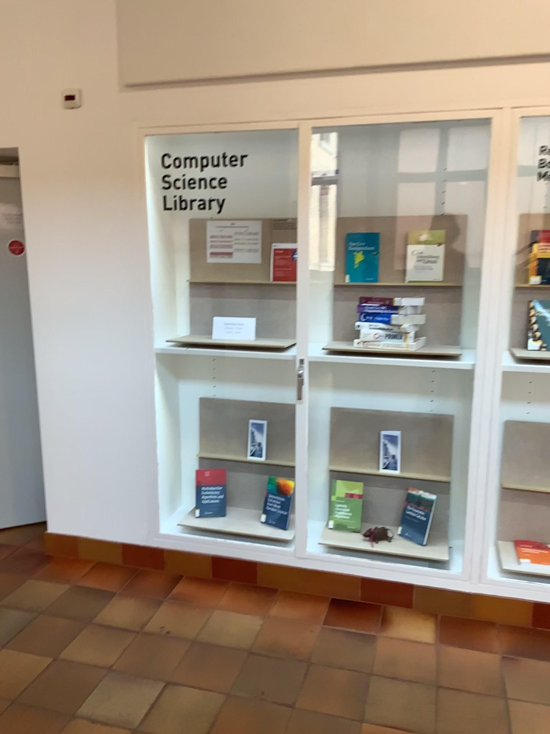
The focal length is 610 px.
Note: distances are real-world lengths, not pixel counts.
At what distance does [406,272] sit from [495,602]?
1533mm

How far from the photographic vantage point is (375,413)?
310cm

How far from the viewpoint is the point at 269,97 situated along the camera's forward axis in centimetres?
257

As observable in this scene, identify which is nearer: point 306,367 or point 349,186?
point 349,186

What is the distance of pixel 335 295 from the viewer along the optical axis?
302 centimetres

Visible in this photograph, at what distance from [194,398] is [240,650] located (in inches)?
51.6

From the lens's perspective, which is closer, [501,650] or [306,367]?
[501,650]

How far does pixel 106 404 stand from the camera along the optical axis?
10.1 feet

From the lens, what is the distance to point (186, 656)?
2447 mm

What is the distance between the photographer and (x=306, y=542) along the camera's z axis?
3051 millimetres

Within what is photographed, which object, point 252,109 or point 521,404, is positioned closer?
point 252,109

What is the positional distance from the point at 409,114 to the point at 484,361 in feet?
3.42

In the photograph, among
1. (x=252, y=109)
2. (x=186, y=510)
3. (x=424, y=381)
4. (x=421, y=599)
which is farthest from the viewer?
(x=186, y=510)

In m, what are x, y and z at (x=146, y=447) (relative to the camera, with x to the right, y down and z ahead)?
(-0.64, 0.44, 3.04)

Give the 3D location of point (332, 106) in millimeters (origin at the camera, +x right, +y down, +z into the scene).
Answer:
(240, -1036, 2502)

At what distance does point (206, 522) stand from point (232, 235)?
4.85 feet

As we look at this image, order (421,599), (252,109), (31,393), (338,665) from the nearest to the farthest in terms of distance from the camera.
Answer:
(338,665) < (252,109) < (421,599) < (31,393)

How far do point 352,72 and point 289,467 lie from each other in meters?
1.90

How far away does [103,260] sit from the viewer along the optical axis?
293 cm

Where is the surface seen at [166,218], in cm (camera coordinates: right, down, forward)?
(-55, -72, 312)

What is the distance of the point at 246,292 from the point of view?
3.13 m

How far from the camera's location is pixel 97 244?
2.92 m

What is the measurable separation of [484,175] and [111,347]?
6.29ft
